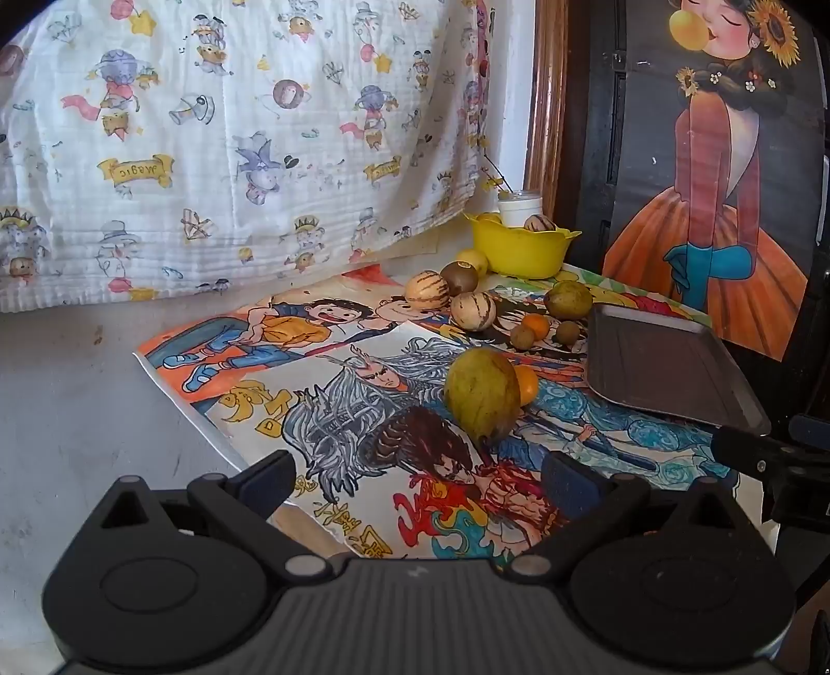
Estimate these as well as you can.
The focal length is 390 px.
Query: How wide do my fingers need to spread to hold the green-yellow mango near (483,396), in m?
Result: 0.050 m wide.
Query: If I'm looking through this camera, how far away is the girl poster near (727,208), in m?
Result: 0.666 m, roughly.
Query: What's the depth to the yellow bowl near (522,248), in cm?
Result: 60.7 cm.
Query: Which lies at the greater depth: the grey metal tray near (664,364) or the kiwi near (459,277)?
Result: Looks like the kiwi.
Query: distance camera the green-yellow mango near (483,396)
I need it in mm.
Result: That's 238 mm.
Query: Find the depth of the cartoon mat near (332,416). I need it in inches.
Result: It's about 9.8 in away.
